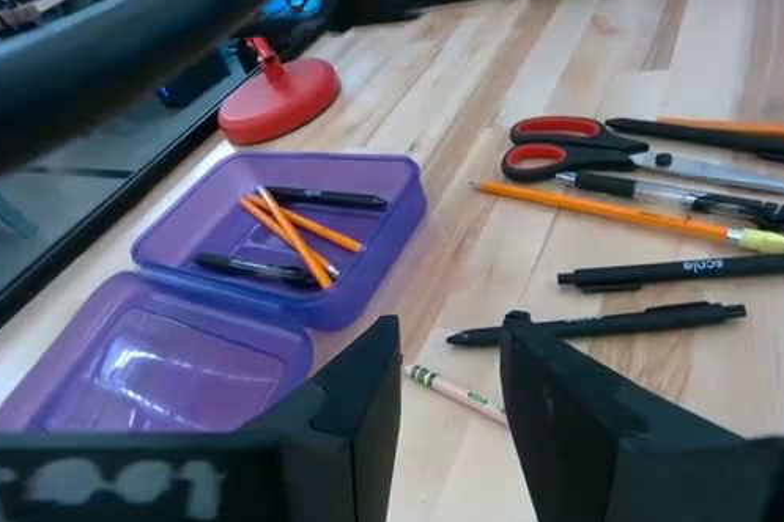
If the gripper must move toward the black pen @ (673, 316), should it shift right or left in this view?
right
A box must be placed so both the orange pencil @ (304, 222) and the black pen @ (673, 316) are to its left in the image. Which one should it sit just beside, the black pen @ (673, 316) or the orange pencil @ (304, 222)?
the black pen
With y pointing up, when moving the mouse from the orange pencil @ (304, 222) to the black pen @ (673, 316), is the vertical offset negative or positive?
negative
